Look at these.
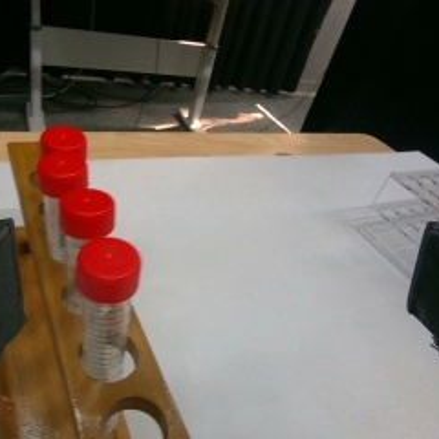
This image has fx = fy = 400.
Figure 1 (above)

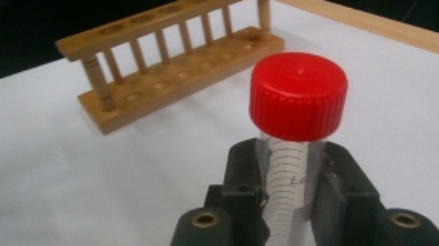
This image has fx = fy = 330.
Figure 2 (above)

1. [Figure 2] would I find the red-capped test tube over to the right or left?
right
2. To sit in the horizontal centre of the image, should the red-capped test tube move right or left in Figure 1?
right
